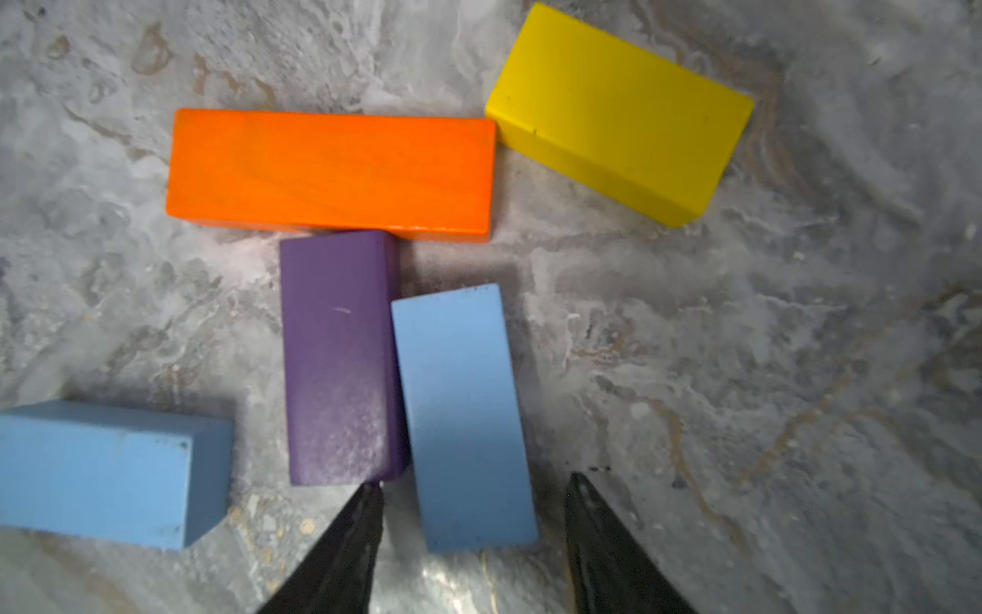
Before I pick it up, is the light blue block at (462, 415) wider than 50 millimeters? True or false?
false
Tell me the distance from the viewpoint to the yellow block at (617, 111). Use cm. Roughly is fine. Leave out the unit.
9
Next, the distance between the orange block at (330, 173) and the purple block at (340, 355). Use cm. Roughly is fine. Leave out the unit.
4
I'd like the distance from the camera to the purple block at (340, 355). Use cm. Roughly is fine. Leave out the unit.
9
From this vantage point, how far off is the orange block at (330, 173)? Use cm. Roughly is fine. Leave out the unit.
9
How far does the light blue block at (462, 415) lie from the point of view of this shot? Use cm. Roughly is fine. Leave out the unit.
8
